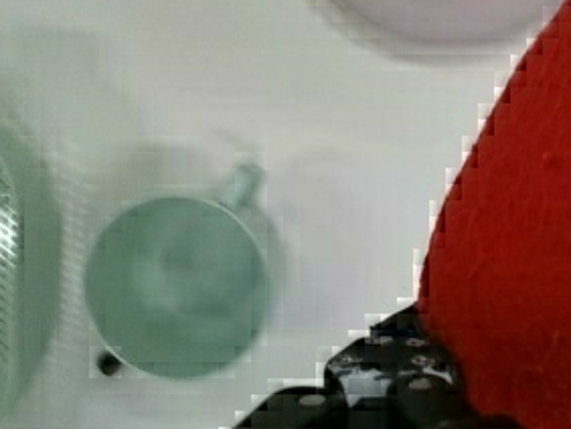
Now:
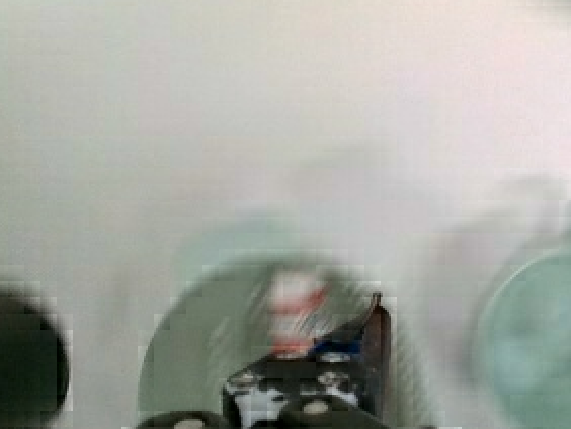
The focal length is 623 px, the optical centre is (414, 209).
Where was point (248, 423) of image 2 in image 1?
on the gripper
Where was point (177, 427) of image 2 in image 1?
on the gripper
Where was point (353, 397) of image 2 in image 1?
on the gripper
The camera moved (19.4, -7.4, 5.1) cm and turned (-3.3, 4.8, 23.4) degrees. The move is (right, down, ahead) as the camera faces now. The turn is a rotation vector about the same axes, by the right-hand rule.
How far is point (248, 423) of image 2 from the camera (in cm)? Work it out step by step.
In image 1: it moves with the camera, so can't triangulate
Estimated depth ≈ 10.2 cm
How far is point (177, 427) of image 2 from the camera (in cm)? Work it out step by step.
In image 1: it moves with the camera, so can't triangulate
Estimated depth ≈ 9.5 cm
